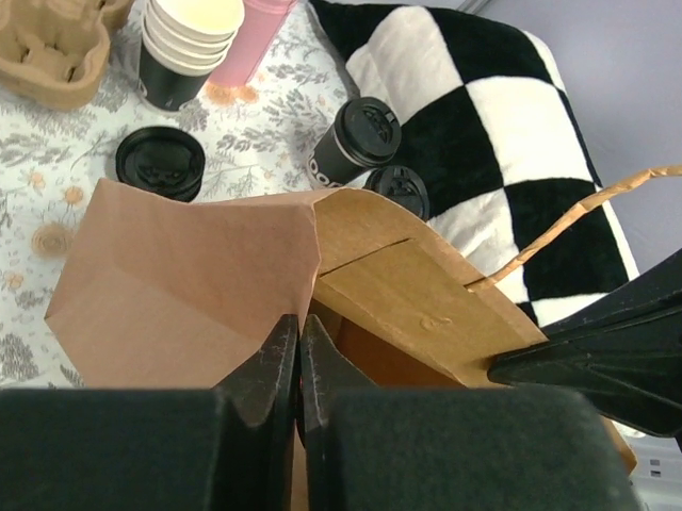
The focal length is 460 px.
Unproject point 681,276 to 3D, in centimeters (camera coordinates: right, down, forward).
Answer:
(12.8, 0.8, 18.1)

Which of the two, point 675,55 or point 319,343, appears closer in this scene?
point 319,343

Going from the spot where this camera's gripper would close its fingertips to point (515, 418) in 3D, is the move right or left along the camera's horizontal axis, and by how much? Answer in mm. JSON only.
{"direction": "right", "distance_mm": 26}

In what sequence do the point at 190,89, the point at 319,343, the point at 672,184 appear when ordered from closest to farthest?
the point at 319,343
the point at 190,89
the point at 672,184

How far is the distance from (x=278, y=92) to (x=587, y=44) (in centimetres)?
52.5

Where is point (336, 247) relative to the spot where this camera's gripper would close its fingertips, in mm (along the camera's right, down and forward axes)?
(11, -23, 18)

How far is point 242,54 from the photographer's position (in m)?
0.56

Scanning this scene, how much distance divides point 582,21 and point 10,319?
0.92 metres

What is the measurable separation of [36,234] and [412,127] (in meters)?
0.48

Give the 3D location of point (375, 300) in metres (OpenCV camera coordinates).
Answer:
(0.014, 0.019, 0.193)

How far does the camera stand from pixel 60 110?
0.48 m

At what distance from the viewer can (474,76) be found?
620 mm

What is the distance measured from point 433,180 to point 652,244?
39.0cm

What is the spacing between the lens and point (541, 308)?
0.56m

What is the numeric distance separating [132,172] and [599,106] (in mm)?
734

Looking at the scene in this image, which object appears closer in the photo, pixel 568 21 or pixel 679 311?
pixel 679 311

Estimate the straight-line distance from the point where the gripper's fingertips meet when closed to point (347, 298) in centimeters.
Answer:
4.9

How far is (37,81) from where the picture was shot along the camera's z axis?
1.344 feet

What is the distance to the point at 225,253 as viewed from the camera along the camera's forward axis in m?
0.18

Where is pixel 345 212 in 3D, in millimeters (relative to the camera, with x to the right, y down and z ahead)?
(1, -14, 151)

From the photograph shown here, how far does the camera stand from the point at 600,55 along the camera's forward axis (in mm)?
771

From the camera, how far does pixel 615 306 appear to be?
7.62 inches

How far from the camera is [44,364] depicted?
40.2 centimetres

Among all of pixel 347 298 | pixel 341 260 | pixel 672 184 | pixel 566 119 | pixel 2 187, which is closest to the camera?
pixel 341 260

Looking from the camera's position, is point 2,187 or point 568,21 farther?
point 568,21

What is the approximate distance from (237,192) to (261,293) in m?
0.43

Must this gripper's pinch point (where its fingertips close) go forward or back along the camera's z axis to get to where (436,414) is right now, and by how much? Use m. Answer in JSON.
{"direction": "back", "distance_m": 0.115}
